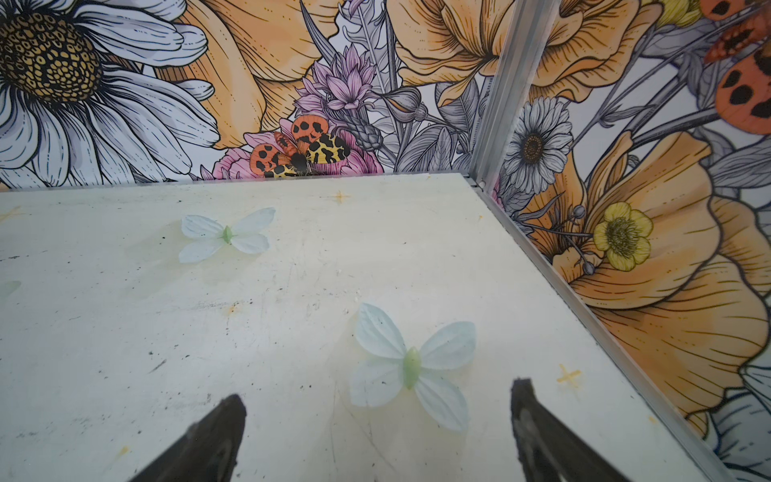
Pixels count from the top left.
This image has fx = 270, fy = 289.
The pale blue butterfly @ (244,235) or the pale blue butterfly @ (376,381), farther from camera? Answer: the pale blue butterfly @ (244,235)
